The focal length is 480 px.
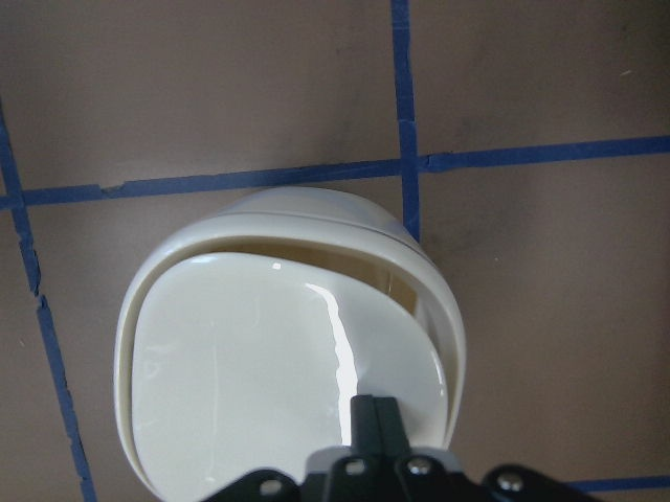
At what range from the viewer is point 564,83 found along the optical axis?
0.27 meters

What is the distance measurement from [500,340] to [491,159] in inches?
4.59

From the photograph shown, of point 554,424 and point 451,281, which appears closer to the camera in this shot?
point 451,281

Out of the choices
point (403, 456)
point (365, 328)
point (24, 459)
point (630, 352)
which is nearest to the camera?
point (403, 456)

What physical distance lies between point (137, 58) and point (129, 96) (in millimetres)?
22

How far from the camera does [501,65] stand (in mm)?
269

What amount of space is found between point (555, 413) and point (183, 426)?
258 mm

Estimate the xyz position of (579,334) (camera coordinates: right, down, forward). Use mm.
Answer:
(153, 56, 310)

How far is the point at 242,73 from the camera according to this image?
10.78 inches

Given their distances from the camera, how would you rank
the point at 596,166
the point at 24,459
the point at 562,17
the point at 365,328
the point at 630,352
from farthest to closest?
the point at 24,459 → the point at 630,352 → the point at 596,166 → the point at 562,17 → the point at 365,328

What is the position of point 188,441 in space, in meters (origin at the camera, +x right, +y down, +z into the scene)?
(-0.054, 0.069, 0.173)

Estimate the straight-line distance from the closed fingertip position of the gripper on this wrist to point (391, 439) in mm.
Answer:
33

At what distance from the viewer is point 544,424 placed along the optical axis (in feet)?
1.08

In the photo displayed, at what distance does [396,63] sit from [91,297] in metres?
0.24

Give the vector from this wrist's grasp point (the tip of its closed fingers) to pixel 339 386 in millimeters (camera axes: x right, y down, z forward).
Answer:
(-11, -14, 2)

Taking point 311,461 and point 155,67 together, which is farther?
point 155,67

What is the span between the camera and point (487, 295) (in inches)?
12.00

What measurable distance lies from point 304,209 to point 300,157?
92mm

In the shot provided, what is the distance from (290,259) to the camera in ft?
0.51

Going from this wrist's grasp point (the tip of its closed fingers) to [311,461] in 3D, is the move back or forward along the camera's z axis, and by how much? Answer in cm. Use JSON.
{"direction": "back", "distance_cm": 3.6}

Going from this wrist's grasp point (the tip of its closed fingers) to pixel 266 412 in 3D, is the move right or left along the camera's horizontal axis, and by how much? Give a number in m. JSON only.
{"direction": "left", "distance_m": 0.037}

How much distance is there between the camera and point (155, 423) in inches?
6.74

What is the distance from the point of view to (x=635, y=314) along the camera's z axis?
30.6 centimetres

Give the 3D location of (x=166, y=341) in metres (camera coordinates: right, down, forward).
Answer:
(-0.058, 0.031, 0.162)

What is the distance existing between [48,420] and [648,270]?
0.41 metres

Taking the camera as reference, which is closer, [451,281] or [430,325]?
[430,325]

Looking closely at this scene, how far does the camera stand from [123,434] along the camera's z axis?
177 millimetres
